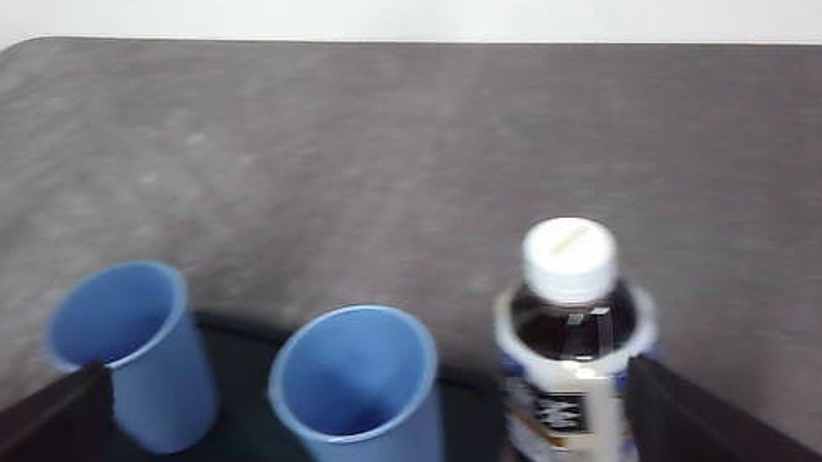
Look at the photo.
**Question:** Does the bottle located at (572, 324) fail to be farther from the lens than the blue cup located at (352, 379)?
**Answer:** yes

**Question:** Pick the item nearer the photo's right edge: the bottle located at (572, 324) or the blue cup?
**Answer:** the bottle

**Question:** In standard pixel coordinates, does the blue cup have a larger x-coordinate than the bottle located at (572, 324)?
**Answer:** no

